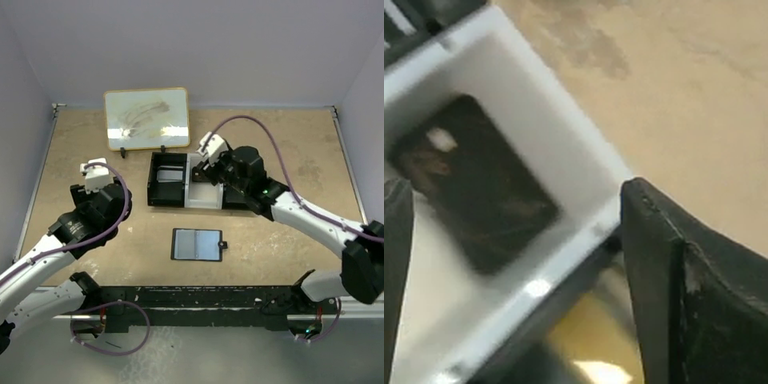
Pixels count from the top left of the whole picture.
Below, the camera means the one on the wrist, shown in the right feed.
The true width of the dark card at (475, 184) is 5.6 cm.
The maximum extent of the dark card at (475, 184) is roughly 8.6 cm.
